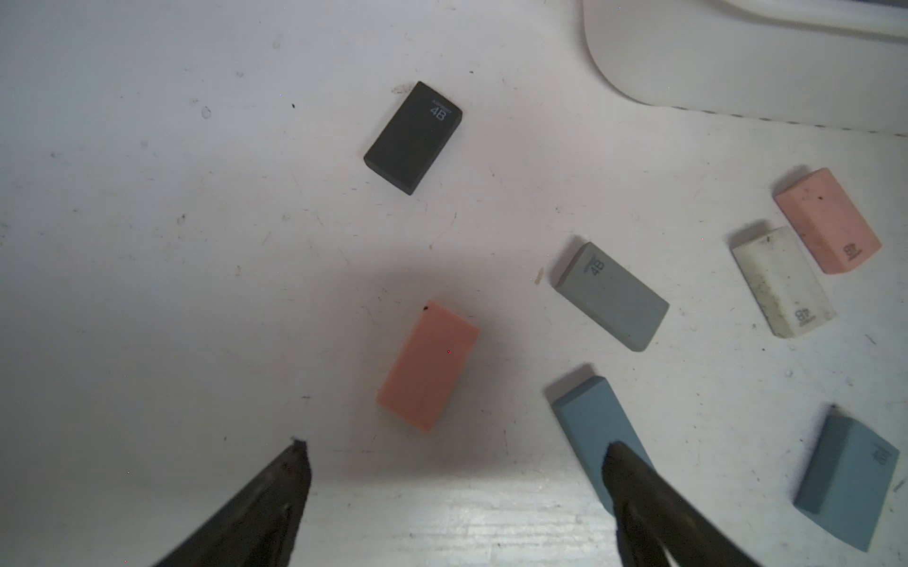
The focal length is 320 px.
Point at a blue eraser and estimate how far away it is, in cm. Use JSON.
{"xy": [587, 422], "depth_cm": 13.1}
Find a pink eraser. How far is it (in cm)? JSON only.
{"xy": [427, 365], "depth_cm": 12.9}
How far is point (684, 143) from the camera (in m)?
0.164
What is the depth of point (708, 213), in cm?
15.9
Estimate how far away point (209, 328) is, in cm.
13.4
